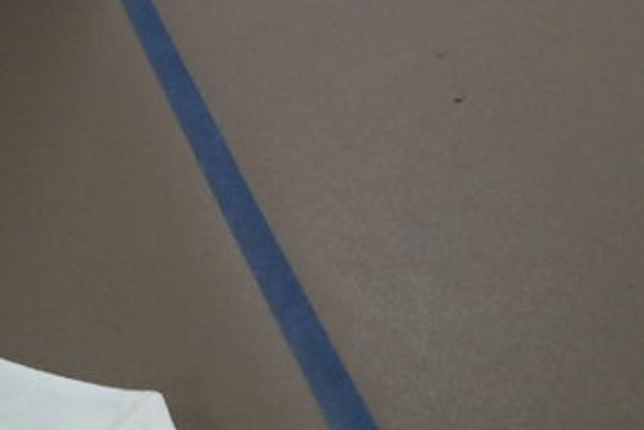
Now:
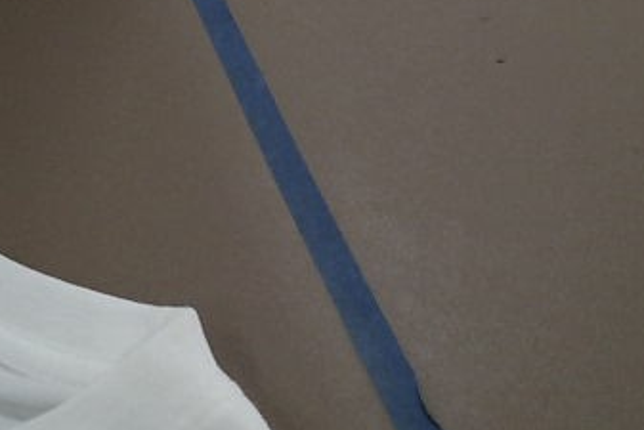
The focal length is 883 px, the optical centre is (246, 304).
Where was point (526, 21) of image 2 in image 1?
[482, 56]
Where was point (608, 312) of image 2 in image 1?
[579, 365]
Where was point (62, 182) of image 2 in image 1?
[22, 260]
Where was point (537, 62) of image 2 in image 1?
[495, 98]
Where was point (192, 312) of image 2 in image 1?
[158, 396]
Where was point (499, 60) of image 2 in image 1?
[457, 99]
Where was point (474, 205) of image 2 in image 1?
[439, 257]
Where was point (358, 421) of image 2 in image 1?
out of view
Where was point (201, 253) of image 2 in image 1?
[166, 327]
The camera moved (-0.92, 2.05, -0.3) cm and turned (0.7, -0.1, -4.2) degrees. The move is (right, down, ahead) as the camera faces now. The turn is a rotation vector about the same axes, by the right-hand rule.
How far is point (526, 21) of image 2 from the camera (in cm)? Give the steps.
Same point in image 1: (482, 56)
Lens distortion: small
Without the rotation = (482, 56) rotated by (-0.7, 0.1, 4.2) degrees = (500, 85)
Disparity in y = 85 - 21 = 64 px
Pixels from centre = 85 - 304 = -219 px
Depth = (focal length × move down - pixels from centre × move ahead) / disparity = (883 × 2.05 - (-219) × (-0.3)) / 64 = (1810.15 - 65.7) / 64 = 1744.45 / 64 = 27.3 cm
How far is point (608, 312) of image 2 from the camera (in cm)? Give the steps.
Same point in image 1: (579, 365)
Lens distortion: small
Without the rotation = (579, 365) rotated by (-0.7, 0.1, 4.2) degrees = (575, 400)
Disparity in y = 400 - 312 = 88 px
Pixels from centre = 400 - 304 = 96 px
Depth = (focal length × move down - pixels from centre × move ahead) / disparity = (883 × 2.05 - 96 × (-0.3)) / 88 = (1810.15 - (-28.8)) / 88 = 1838.95 / 88 = 20.9 cm
